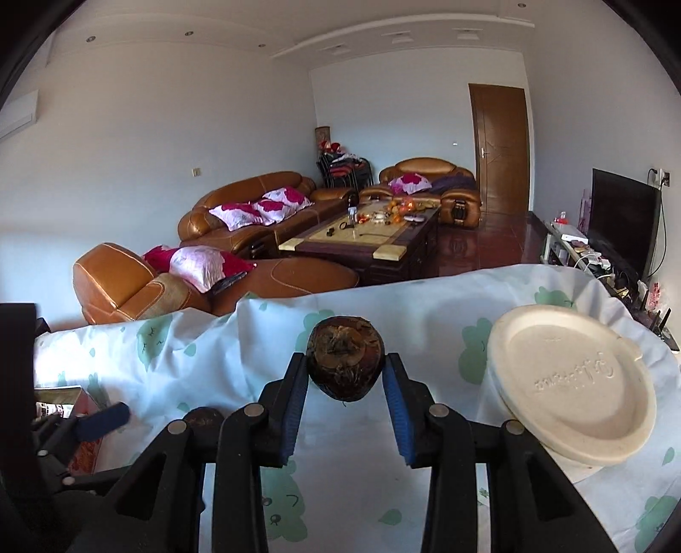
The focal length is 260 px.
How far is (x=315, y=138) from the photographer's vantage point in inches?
154.67

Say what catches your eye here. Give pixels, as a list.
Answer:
- cream plate (572,382)

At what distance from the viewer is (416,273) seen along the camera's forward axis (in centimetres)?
158.3

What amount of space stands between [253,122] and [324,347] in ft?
12.14

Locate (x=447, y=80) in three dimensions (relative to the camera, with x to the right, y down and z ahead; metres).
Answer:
(1.580, -3.217, 2.740)

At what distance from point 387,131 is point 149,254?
3.75 meters

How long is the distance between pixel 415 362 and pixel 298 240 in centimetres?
155.8

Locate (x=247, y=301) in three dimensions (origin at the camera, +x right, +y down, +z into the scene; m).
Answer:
(-0.084, 0.007, 0.220)

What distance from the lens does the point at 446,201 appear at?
2.77 metres

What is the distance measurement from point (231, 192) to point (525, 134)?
13.615ft

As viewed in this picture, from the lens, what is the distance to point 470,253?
234.6cm

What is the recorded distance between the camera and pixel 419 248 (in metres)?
1.63

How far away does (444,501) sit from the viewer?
0.131 feet

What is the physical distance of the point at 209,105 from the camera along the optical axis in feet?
7.03

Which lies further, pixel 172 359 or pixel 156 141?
pixel 156 141

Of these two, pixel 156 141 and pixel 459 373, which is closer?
pixel 459 373

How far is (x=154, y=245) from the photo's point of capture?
202.2 centimetres

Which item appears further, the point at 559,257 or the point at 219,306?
the point at 559,257
